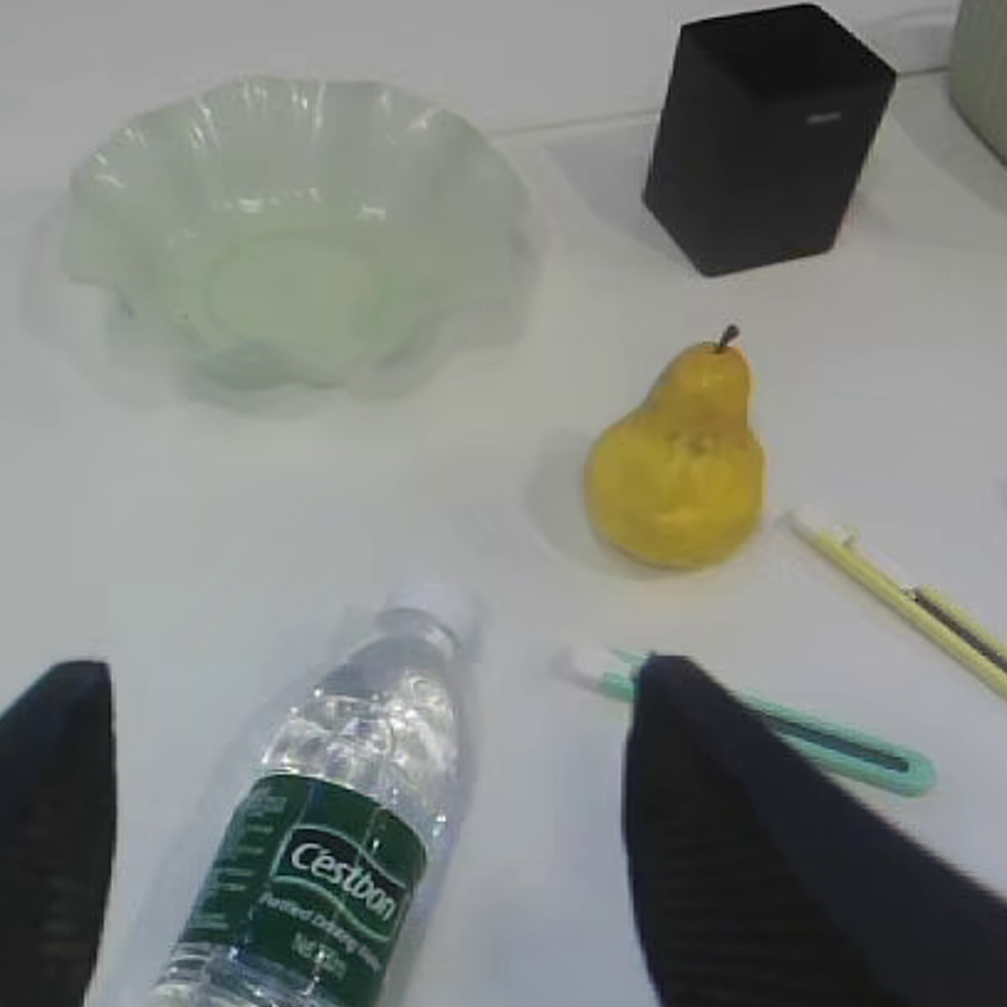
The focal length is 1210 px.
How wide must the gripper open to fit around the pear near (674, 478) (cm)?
~6 cm

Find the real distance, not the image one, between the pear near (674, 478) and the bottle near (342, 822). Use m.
~0.18 m

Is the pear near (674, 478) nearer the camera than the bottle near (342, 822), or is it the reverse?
The bottle

